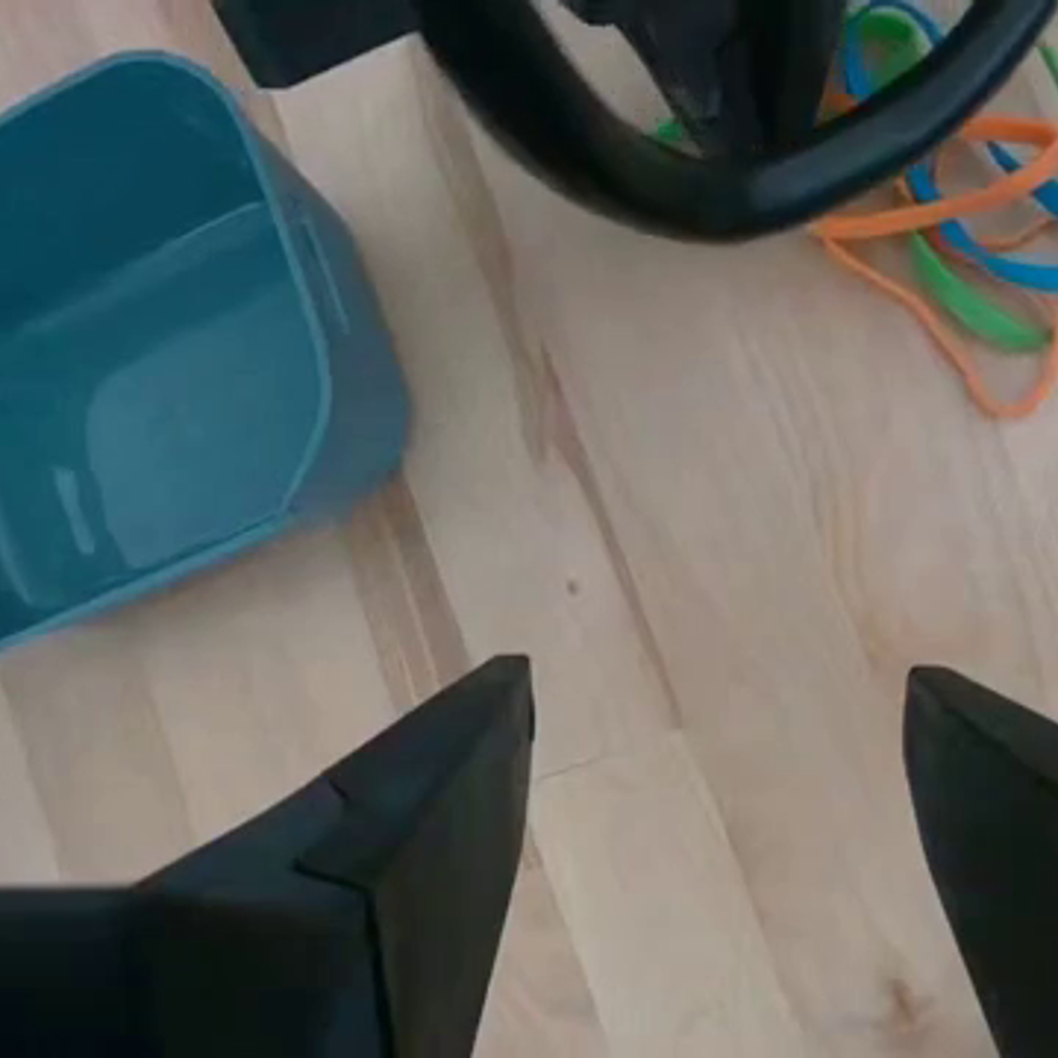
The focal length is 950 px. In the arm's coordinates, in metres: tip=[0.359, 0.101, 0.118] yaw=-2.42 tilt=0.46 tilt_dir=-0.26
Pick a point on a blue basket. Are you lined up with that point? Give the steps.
Blue basket: pixel (19, 412)
Going straight down, the gripper lands at: (817, 622)
Offset right in the image ≈ -0.223 m
Offset up in the image ≈ 0.057 m
Image right, in the arm's axes = (cos(yaw), sin(yaw)) = (cos(-2.42), sin(-2.42)) = (-0.751, -0.661)
Image up, in the arm's axes = (-sin(yaw), cos(yaw)) = (0.661, -0.751)
Move = offset right * image right + offset up * image up = -0.223 * (-0.751, -0.661) + 0.057 * (0.661, -0.751) = (0.205, 0.105) m
Goal = tip + move = (0.359, 0.101) + (0.205, 0.105) = (0.564, 0.206) m
Distance to move = sqrt(0.205^2 + 0.105^2) = 0.230 m
Lined up (within 0.02 m)? 0.230 >= 0.02, so no
